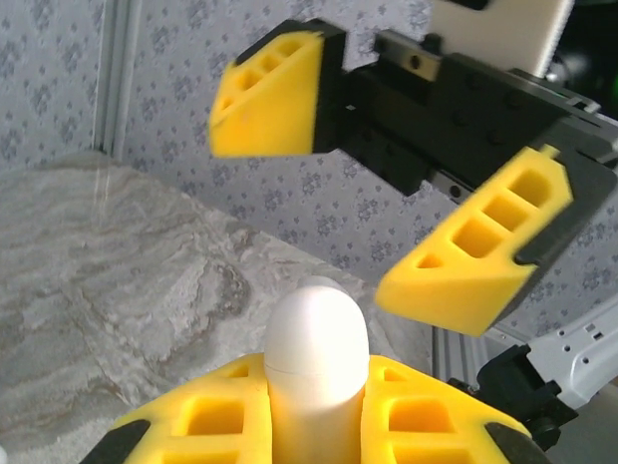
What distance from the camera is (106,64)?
0.698 metres

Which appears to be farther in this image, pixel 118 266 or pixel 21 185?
pixel 21 185

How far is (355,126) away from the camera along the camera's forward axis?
20.0 centimetres

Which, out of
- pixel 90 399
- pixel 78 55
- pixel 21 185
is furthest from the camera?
pixel 78 55

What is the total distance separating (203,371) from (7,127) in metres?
0.480

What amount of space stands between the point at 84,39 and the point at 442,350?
0.777m

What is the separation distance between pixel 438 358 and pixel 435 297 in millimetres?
560

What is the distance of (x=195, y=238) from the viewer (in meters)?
0.622

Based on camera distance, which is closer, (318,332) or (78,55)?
(318,332)

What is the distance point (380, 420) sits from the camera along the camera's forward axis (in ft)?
0.201

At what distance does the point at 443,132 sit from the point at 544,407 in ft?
1.101

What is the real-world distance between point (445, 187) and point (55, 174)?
661mm

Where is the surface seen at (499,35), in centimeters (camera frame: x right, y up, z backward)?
(7.3, 7.5, -15.0)

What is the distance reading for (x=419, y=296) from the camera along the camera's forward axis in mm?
100

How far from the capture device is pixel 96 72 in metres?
0.697

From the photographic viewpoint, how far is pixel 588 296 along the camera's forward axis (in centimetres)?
68.5

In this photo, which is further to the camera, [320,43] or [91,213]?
[91,213]

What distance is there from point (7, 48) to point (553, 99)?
0.667 meters

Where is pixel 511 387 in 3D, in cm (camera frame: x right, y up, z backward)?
(19.8, -15.2, -38.1)

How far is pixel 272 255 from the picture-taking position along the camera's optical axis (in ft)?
2.164

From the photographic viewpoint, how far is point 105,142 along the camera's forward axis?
2.540 ft

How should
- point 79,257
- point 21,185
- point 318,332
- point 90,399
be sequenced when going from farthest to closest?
point 21,185, point 79,257, point 90,399, point 318,332

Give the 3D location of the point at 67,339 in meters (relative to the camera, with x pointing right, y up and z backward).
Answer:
(-0.254, -0.113, -0.403)
